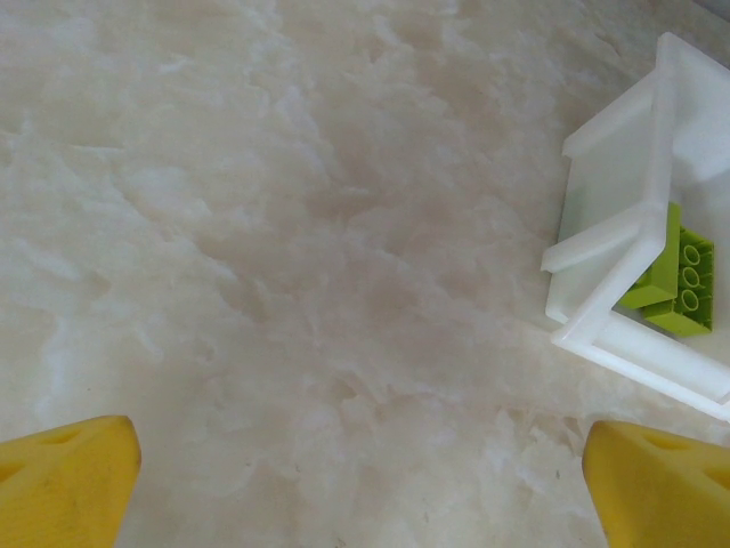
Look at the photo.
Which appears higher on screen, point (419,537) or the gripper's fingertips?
the gripper's fingertips
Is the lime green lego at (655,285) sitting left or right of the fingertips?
right
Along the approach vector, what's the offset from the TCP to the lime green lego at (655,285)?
around 156 millimetres
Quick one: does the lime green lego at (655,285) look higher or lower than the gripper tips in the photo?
higher
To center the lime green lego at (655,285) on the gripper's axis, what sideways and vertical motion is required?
167 millimetres to the right, then 43 millimetres down
